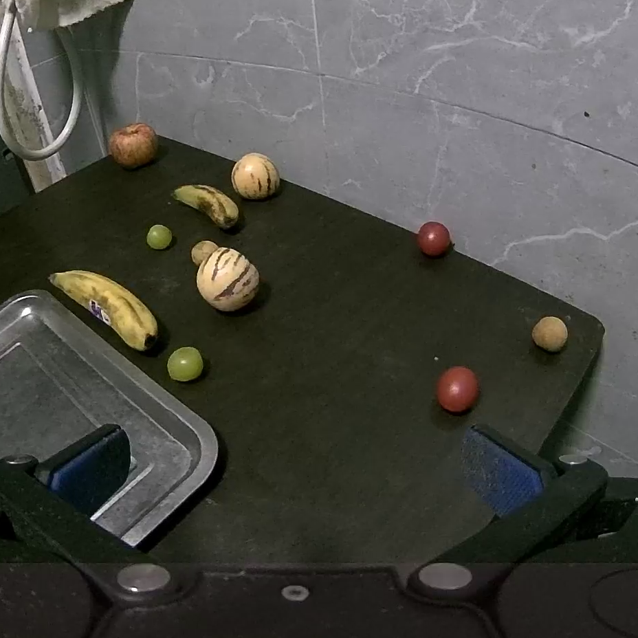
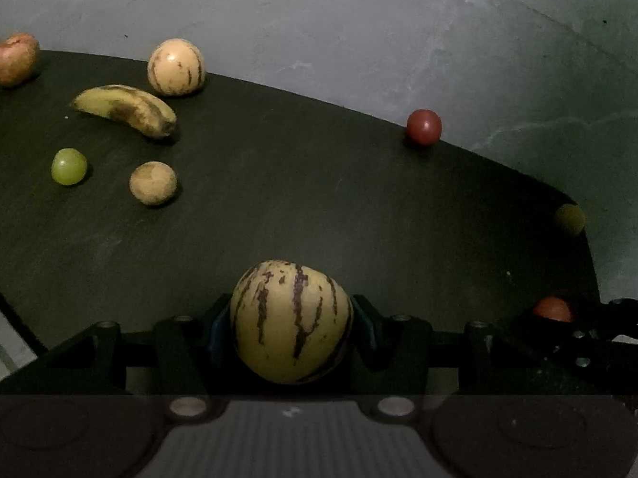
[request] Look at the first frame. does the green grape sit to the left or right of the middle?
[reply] left
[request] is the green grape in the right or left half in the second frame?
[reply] left
